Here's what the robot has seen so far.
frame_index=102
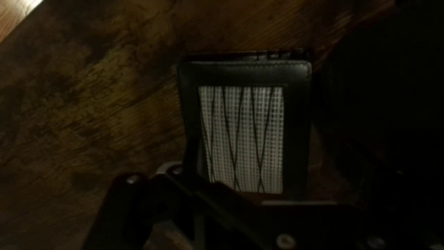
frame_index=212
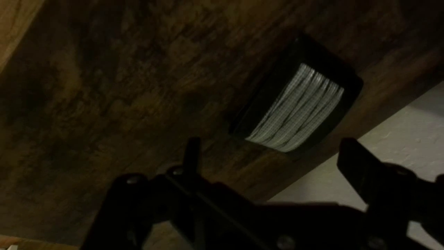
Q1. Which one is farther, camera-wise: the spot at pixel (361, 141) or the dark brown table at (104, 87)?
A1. The spot at pixel (361, 141).

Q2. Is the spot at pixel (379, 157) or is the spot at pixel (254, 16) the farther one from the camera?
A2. The spot at pixel (379, 157).

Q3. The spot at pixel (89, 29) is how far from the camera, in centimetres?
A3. 17.9 cm.

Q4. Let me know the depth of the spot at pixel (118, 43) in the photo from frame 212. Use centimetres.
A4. 19.0 cm.

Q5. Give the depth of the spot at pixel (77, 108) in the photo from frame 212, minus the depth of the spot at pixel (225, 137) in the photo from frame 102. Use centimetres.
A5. 3.4 cm.

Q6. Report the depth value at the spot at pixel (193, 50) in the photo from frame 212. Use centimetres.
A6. 20.8 cm.

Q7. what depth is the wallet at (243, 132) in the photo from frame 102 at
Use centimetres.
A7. 17.7 cm.

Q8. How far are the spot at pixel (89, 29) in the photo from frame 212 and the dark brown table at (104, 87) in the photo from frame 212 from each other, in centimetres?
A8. 4.8 cm.

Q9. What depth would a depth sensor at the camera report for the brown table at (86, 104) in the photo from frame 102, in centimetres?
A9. 21.1 cm.

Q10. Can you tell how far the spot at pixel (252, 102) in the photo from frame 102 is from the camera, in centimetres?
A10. 16.8 cm.

